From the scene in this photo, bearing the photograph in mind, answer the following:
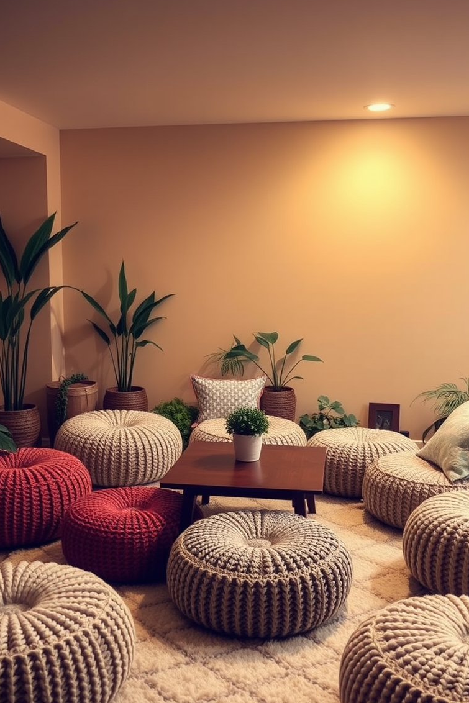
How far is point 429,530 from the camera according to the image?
8.47 feet

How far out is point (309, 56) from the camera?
3215 millimetres

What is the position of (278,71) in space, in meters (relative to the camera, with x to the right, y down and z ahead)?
(0.22, -1.38, 3.45)

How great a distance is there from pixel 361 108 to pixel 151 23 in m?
1.82

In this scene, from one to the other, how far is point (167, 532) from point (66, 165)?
309 cm

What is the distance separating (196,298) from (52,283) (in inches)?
39.1

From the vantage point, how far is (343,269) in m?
4.71

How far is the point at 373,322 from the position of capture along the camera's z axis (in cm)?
473

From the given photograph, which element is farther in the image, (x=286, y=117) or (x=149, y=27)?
(x=286, y=117)

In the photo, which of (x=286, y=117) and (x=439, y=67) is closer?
(x=439, y=67)

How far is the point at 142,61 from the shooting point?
3.29 m

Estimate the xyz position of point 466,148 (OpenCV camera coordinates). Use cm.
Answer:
(148, -130, 449)

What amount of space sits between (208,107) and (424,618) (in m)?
3.26

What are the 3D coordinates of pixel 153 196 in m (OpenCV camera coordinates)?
(-0.56, -1.07, 4.84)

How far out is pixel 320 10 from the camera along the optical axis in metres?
2.64

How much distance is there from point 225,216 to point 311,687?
3341 mm

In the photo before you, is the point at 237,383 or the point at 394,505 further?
the point at 237,383

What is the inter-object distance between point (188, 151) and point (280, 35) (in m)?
1.91

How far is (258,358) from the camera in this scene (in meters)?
4.83

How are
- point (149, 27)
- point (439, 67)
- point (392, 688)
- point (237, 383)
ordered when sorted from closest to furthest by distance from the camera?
point (392, 688)
point (149, 27)
point (439, 67)
point (237, 383)

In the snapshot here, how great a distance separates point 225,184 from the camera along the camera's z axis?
15.6 feet

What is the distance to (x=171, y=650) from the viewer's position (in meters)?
2.26

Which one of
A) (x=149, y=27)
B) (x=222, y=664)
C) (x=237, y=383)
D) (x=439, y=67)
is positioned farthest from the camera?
(x=237, y=383)
